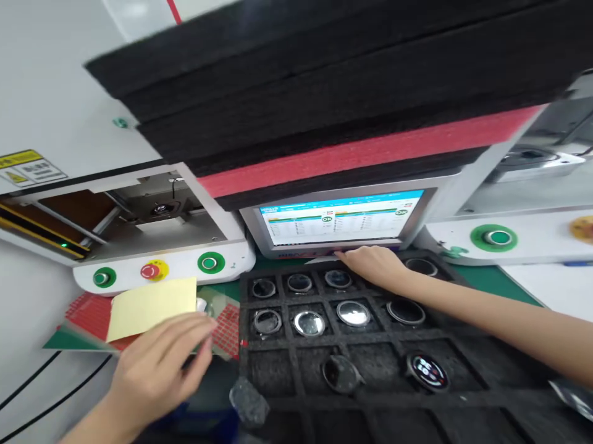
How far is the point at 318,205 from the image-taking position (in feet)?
0.99

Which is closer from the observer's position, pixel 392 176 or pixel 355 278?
pixel 392 176

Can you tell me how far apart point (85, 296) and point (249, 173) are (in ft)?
1.93

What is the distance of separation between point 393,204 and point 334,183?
0.362ft

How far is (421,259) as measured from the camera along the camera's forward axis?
415 millimetres

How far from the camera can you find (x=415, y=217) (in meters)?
0.34

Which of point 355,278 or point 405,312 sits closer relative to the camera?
point 405,312

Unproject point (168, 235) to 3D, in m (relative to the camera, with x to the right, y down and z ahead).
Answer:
(-0.304, 0.043, 0.416)

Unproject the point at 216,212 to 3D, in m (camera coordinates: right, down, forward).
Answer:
(-0.133, -0.020, 0.309)

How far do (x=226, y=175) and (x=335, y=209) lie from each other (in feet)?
0.58

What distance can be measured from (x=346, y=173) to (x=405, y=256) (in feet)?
0.88

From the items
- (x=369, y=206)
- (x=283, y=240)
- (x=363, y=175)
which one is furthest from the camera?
(x=283, y=240)

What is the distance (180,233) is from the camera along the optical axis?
16.53 inches

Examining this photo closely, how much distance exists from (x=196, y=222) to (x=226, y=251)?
0.13 metres

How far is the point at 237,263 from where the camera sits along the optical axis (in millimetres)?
381

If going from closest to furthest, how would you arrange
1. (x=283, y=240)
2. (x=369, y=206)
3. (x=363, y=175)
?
(x=363, y=175), (x=369, y=206), (x=283, y=240)

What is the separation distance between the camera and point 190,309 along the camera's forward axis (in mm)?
319

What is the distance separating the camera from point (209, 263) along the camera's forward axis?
0.36 m

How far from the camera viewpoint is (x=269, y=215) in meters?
0.31

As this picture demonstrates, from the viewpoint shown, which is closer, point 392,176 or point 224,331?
point 392,176

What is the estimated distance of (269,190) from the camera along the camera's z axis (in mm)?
242

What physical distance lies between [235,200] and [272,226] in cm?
10.8

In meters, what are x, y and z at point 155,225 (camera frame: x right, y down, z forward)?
(-0.345, 0.013, 0.423)
